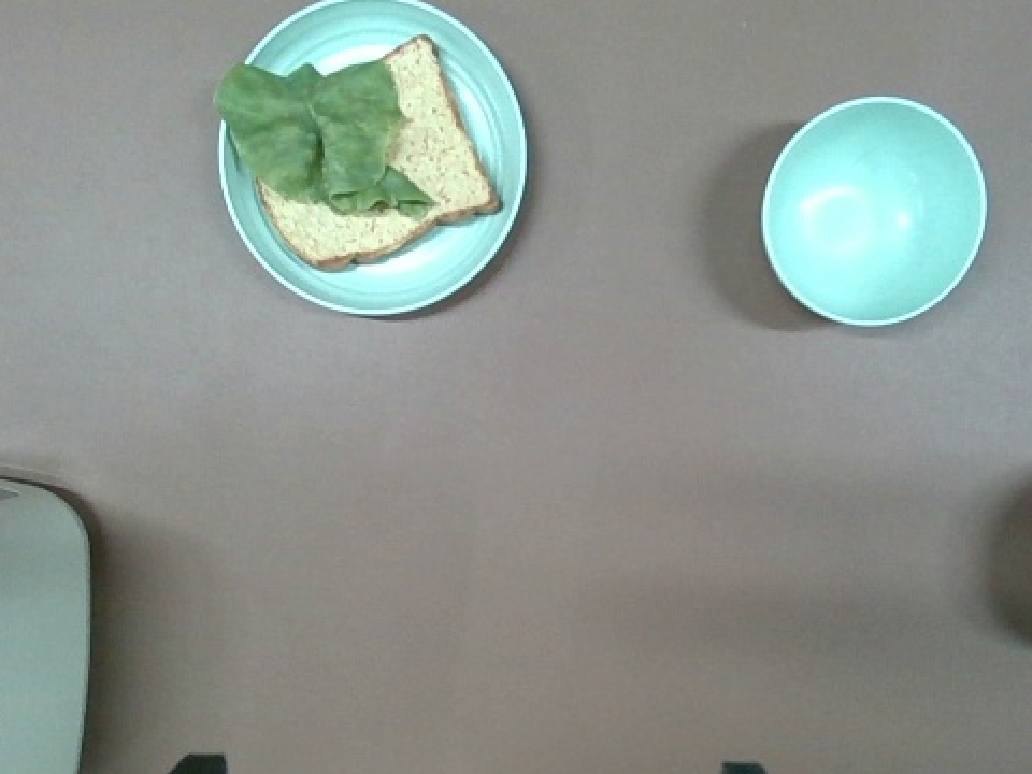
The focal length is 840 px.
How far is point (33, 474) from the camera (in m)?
0.59
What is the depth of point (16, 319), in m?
0.58
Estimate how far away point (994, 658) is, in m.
0.59
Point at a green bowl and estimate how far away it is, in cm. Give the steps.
Position in the image: (876, 203)
Edge pixels: (875, 97), (875, 325)
Size in the image = 325 − 97 = 228 px
True size ≈ 13.6 cm
Distance from the camera = focal length × true size / size in the image = 840 × 13.6 / 228 = 50.1 cm
